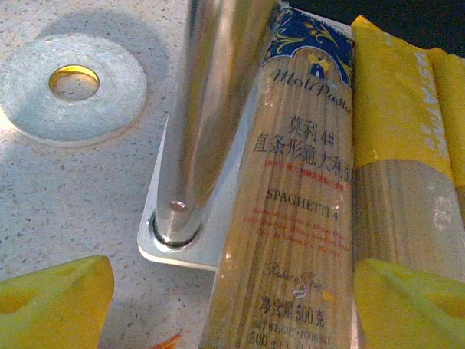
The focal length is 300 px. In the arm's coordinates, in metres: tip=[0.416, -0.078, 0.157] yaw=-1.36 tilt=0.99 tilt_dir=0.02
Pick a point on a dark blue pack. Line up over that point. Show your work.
Dark blue pack: at (296, 211)
Where the gripper would land: (179, 302)
Error right in the image ~ 0.051 m
Error up in the image ~ 0.042 m
Image right, in the arm's axes = (cos(yaw), sin(yaw)) = (cos(-1.36), sin(-1.36)) = (0.209, -0.978)
Image up, in the arm's axes = (-sin(yaw), cos(yaw)) = (0.978, 0.209)
Move = error right * image right + error up * image up = 0.051 * (0.209, -0.978) + 0.042 * (0.978, 0.209) = (0.052, -0.041) m
Target = tip + move = (0.416, -0.078) + (0.052, -0.041) = (0.468, -0.119) m
Length of the move = sqrt(0.052**2 + (-0.041)**2) = 0.066 m
Lined up before moving (within 0.02 m)? 0.066 >= 0.02, so no
